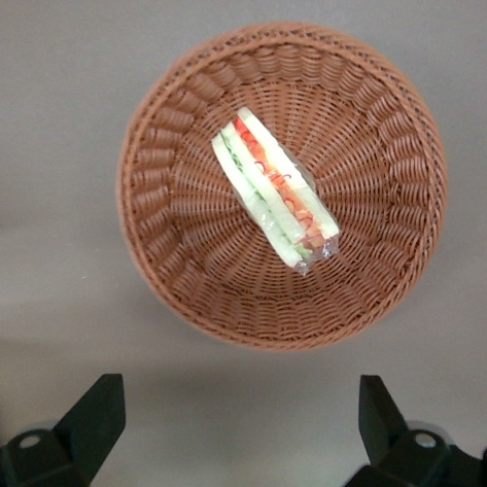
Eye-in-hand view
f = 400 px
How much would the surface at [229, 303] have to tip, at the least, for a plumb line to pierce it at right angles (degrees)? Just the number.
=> 61
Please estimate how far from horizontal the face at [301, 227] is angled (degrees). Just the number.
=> 38
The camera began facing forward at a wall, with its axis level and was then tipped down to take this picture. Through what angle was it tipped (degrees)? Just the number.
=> 74
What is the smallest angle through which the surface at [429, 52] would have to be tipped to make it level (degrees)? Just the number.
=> 0
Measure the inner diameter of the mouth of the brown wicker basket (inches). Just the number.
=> 10.7
